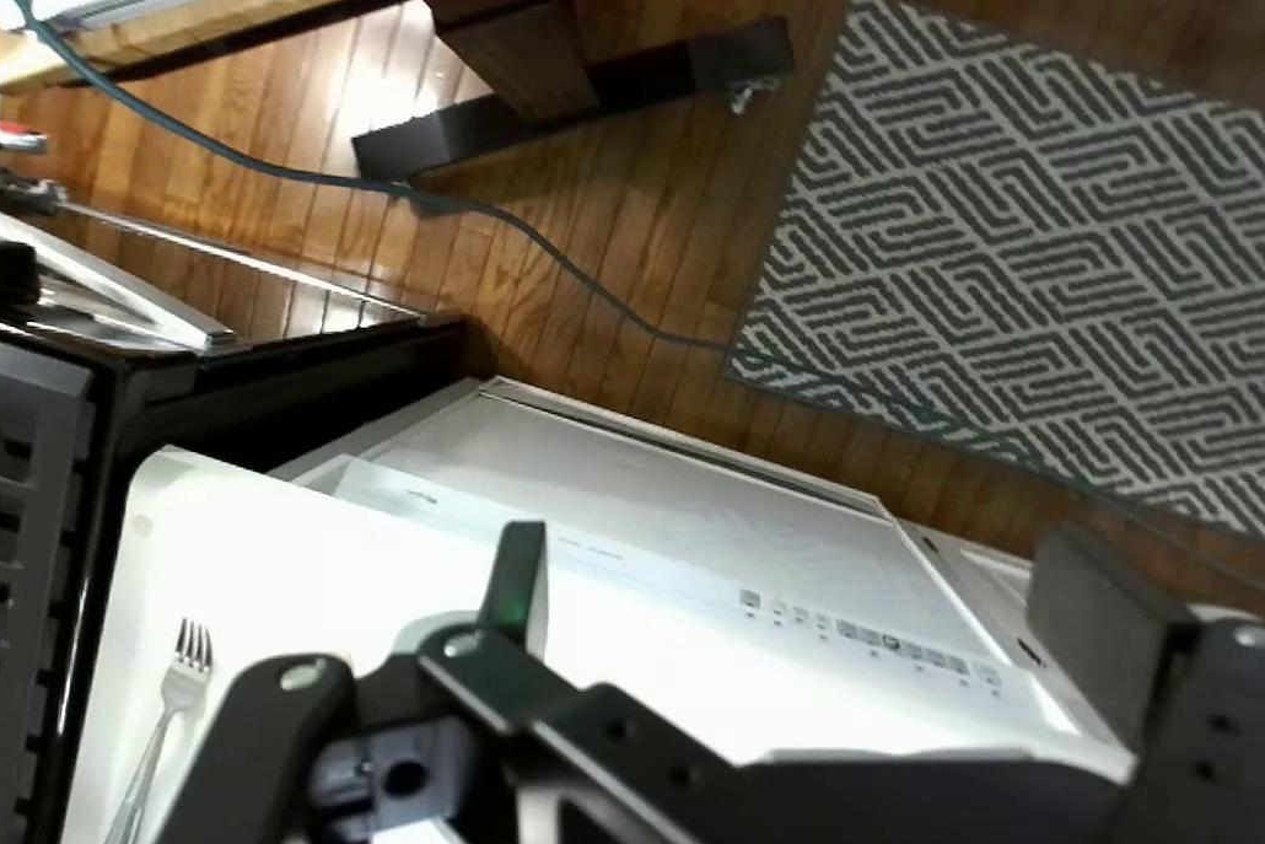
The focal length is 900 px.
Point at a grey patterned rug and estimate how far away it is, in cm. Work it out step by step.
Pixel: (1083, 280)
Endpoints: (1062, 476), (1178, 90)
Apparent size = √((1178 − 1062)² + (476 − 90)²) = 403 px
Actual size ≈ 53.4 cm
Distance = focal length × actual size / apparent size = 900 × 53.4 / 403 = 119.3 cm
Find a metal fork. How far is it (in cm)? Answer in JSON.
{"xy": [188, 673], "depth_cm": 56.6}
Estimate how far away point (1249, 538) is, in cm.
128.9
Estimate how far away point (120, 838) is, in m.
0.59
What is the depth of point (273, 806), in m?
0.09
